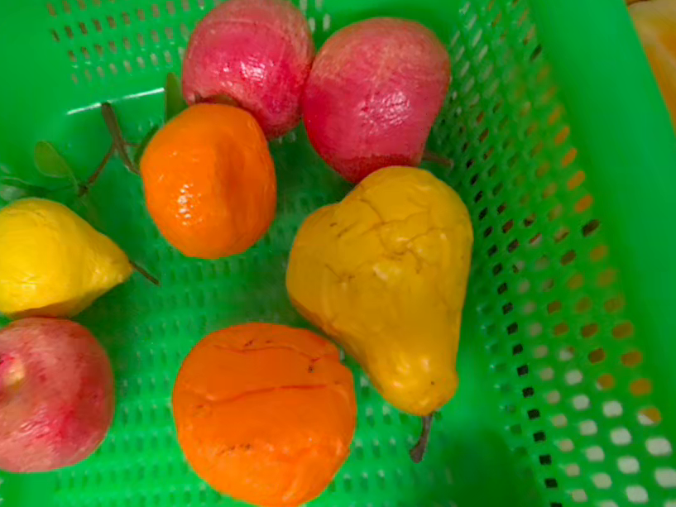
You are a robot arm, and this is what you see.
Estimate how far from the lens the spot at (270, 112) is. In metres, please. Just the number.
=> 0.245
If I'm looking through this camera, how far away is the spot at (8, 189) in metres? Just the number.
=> 0.243
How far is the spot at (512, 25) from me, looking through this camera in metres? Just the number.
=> 0.220
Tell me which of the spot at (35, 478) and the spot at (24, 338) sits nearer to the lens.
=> spot at (24, 338)
